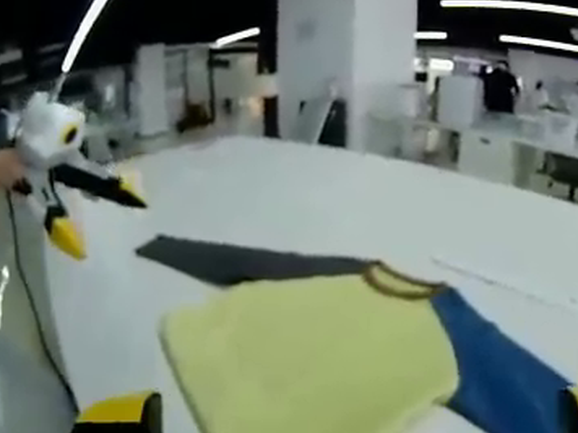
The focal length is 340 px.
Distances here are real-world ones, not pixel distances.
Input: how far is it the point at (241, 244) to the point at (380, 179)
Output: 0.53 m
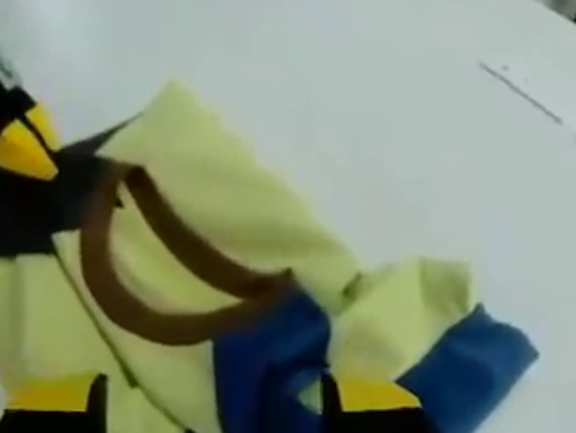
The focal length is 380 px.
Input: how far is it the point at (13, 33) to the point at (200, 17)
Output: 0.32 m
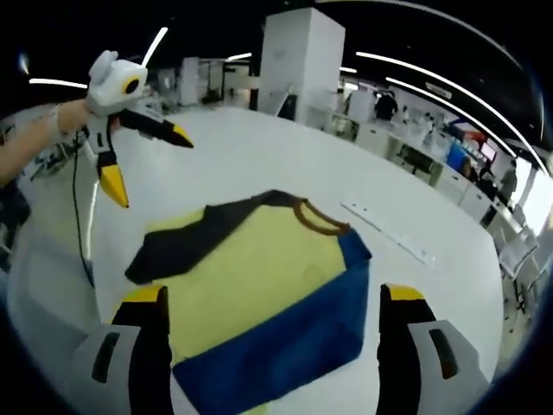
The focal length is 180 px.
Input: how far is it the point at (188, 330) to the point at (380, 197)
Output: 0.58 m
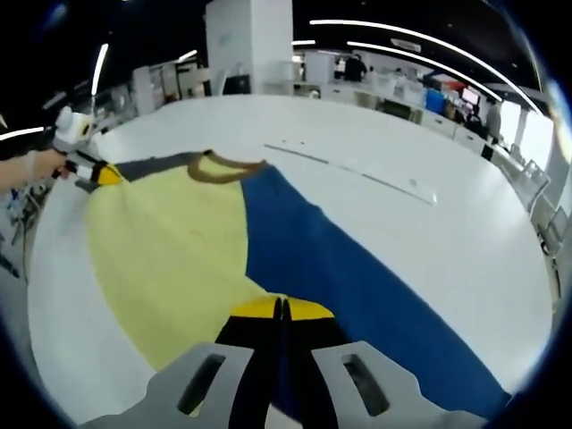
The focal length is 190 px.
Input: how far is it the point at (259, 299) to the point at (157, 313)
Output: 0.08 m
